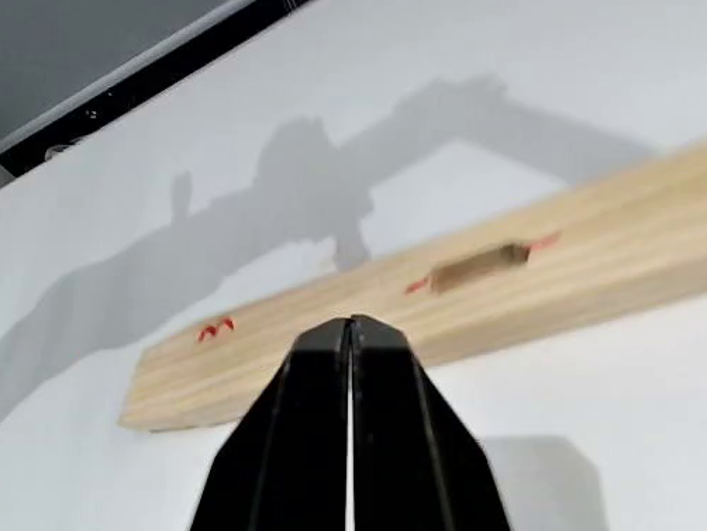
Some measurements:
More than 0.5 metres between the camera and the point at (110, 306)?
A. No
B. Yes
A.
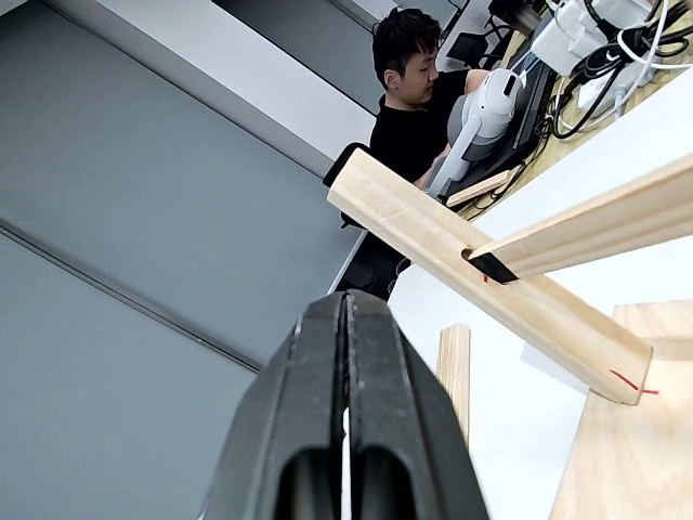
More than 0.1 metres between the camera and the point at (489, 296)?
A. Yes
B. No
A.
